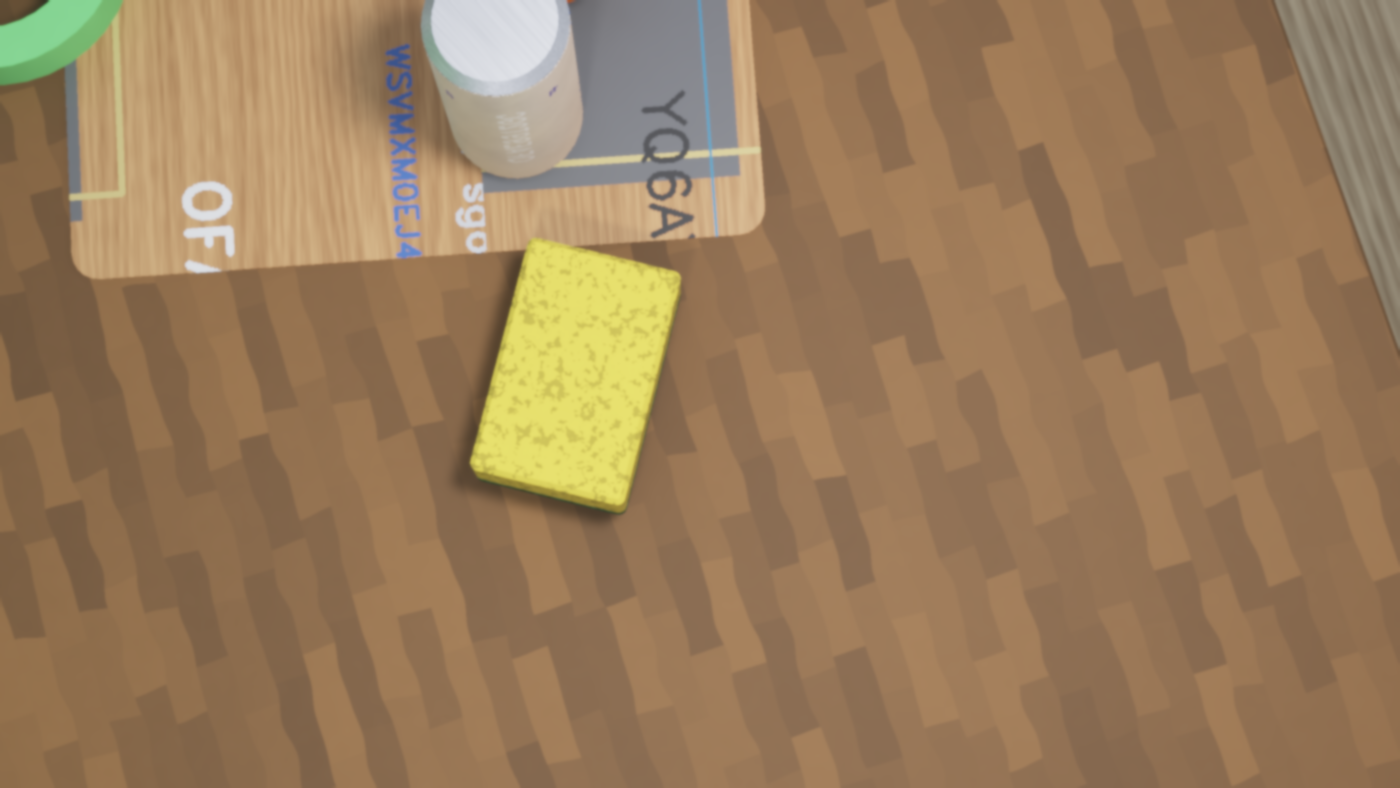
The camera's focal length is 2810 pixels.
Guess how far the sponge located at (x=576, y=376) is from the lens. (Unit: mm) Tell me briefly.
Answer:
Approximately 1077 millimetres.
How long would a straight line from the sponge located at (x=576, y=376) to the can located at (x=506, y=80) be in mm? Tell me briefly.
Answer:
It's about 135 millimetres.
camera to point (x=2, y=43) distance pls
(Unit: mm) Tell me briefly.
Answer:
Maybe 1108 millimetres.
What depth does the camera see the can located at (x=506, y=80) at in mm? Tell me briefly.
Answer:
Depth: 994 millimetres.
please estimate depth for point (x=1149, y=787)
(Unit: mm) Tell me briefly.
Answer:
Looks like 1090 millimetres.
